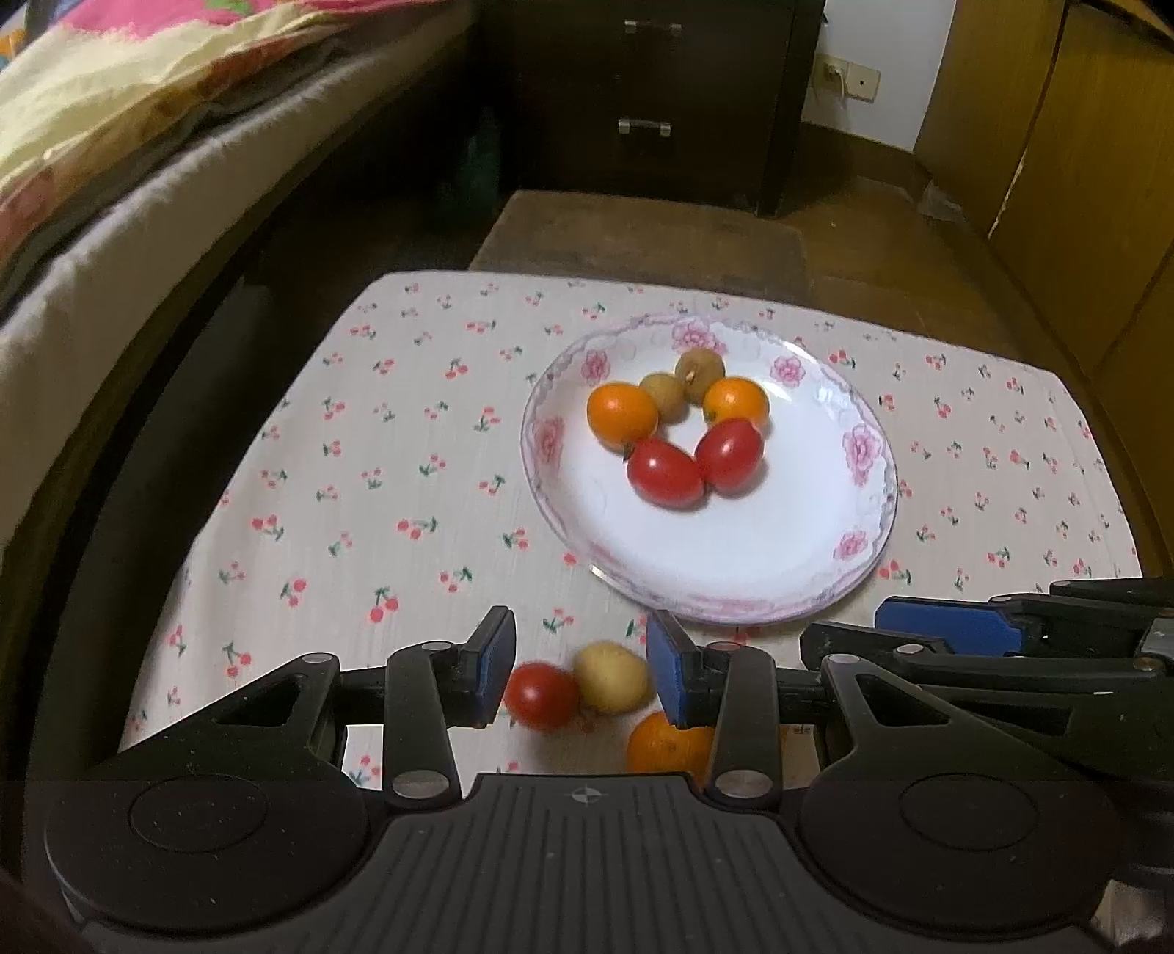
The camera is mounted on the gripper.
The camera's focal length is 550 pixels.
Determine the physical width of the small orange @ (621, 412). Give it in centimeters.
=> 3.2
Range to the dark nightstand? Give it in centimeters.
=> 77.5
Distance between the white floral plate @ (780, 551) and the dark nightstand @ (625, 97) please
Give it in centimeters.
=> 89.3
